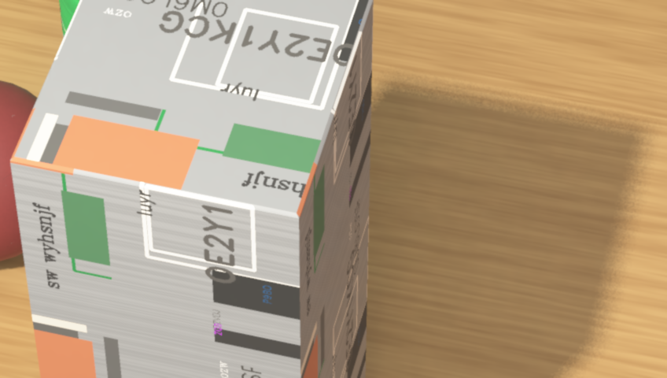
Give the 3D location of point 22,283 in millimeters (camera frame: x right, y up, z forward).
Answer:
(-96, -29, 811)

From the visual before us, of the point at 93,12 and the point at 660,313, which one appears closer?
the point at 93,12

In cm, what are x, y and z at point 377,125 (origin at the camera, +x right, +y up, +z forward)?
(1.4, 2.1, 85.3)

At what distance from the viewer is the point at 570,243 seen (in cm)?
82.2

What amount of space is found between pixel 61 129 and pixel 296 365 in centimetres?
8.3

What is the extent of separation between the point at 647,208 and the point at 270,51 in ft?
0.79

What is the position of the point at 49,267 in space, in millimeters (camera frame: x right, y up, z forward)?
(-68, -19, 630)

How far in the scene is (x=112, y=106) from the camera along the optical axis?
2.009ft

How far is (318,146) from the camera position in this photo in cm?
60.5

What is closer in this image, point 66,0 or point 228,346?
point 228,346

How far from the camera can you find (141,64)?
24.44 inches

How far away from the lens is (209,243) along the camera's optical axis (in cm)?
60.7

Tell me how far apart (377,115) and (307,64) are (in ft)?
0.78

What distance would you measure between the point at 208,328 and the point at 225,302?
13 mm

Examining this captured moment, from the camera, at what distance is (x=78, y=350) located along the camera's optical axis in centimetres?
65.4

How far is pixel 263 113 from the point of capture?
0.61 metres

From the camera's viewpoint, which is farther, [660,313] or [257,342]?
[660,313]

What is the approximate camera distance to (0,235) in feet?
2.58

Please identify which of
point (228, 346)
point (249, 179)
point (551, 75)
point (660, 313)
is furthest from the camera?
point (551, 75)

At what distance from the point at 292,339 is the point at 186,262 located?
0.110 ft

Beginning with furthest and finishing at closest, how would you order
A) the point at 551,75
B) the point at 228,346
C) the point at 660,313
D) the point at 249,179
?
the point at 551,75
the point at 660,313
the point at 228,346
the point at 249,179

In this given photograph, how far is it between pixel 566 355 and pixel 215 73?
8.49 inches

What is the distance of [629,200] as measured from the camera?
83.4 centimetres
